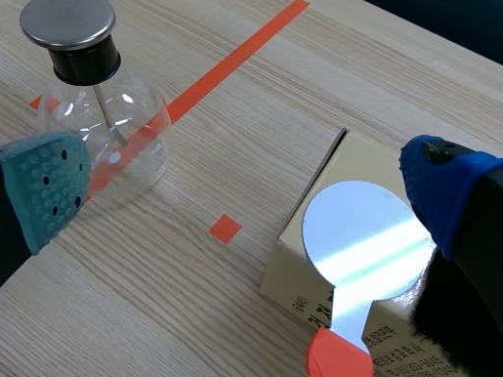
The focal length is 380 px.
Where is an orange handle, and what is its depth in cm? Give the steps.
Pixel: (339, 359)
Opposite edges: (307, 352), (364, 352)
Size in pixels = 364 - 307 = 57 px
Real size: about 2.6 cm
Distance from the camera = focal length * real size / size in pixels = 380 * 2.6 / 57 = 17.3 cm
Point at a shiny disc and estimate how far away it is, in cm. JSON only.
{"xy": [368, 235], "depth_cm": 20.9}
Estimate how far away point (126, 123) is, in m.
0.263
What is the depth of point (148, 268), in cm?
28.6
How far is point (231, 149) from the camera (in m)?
0.360
